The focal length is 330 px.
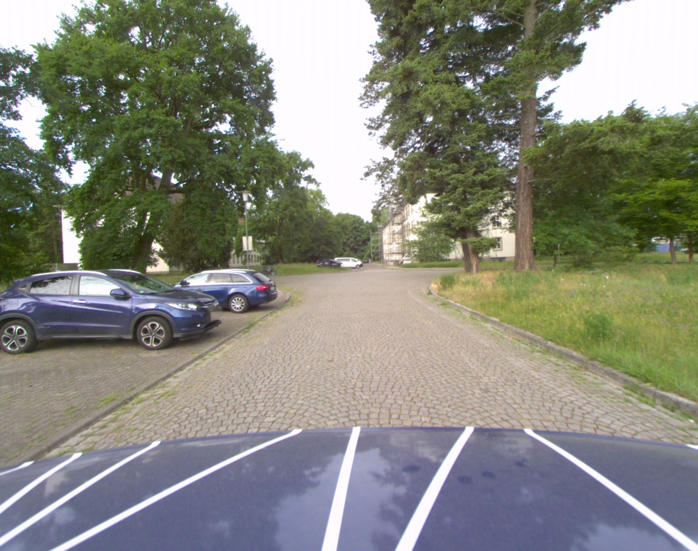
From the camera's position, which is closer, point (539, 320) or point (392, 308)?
point (539, 320)

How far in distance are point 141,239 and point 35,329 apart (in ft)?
76.7

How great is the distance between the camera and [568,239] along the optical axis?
15.7 metres

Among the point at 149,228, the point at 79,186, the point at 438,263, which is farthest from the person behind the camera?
the point at 438,263

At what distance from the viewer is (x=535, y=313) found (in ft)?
25.1

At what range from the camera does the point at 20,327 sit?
652 centimetres

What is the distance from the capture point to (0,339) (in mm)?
6577

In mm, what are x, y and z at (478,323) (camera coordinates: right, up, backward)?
(3444, -1244, -8767)

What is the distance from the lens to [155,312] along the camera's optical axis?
6.80m

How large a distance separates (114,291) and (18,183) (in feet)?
51.2

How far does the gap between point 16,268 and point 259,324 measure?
82.6ft

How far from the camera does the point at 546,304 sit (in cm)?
830

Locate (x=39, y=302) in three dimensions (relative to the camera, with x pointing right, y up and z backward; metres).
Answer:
(-5.96, -0.51, -6.65)

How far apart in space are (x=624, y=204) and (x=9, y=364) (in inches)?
1416

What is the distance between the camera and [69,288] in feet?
25.9

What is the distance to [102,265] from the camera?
27643 millimetres

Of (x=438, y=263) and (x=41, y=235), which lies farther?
(x=41, y=235)

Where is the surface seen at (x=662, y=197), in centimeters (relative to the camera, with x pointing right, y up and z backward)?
(1939, 485, -1987)

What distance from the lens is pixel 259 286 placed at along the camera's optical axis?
11.4m

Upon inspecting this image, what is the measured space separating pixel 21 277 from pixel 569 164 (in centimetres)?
3414

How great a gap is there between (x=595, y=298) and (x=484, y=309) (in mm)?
2693

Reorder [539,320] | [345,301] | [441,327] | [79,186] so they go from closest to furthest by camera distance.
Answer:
[539,320] < [441,327] < [345,301] < [79,186]

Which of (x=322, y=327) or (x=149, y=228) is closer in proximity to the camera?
(x=322, y=327)
